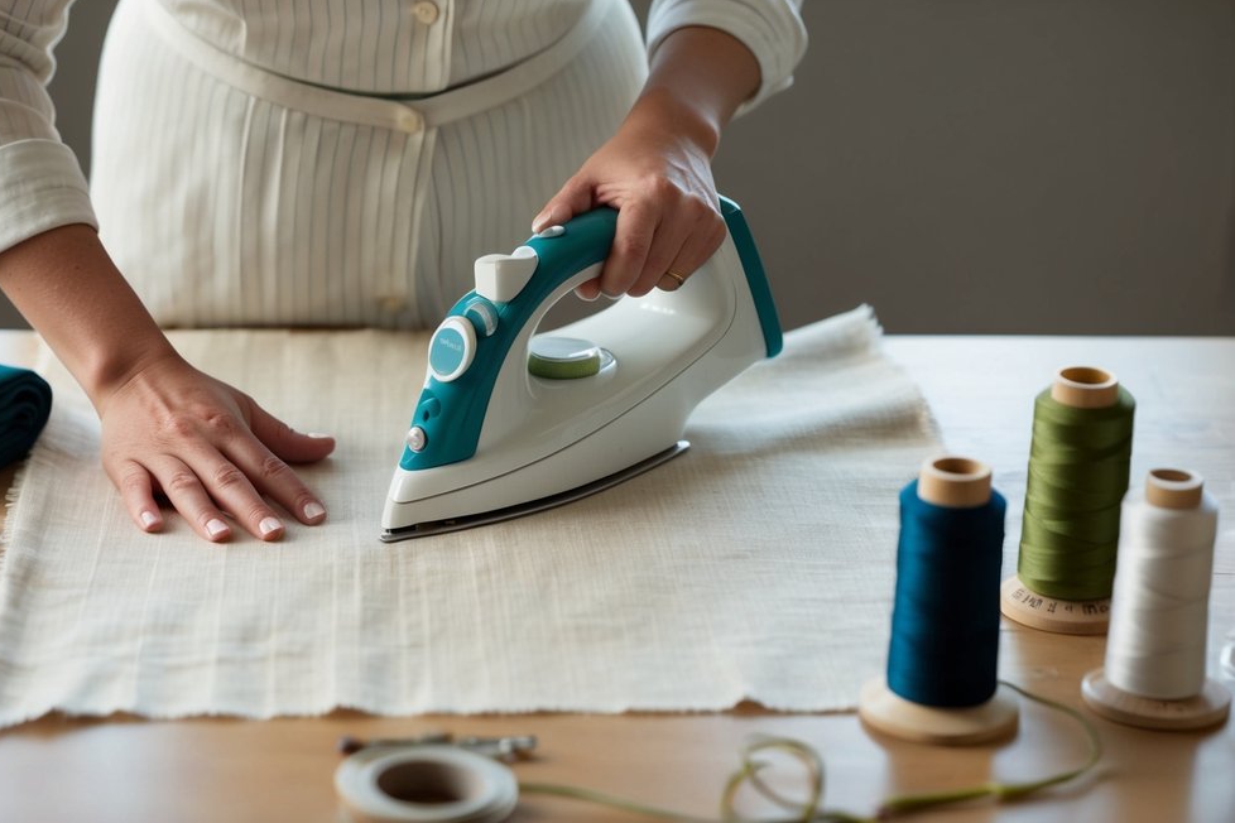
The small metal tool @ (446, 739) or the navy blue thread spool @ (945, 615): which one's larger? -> the navy blue thread spool
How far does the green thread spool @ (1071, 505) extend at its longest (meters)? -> 0.13 meters
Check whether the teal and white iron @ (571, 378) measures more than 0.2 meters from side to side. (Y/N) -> N
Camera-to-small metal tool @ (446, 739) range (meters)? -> 1.25 meters
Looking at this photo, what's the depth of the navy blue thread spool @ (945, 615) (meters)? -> 1.24 meters
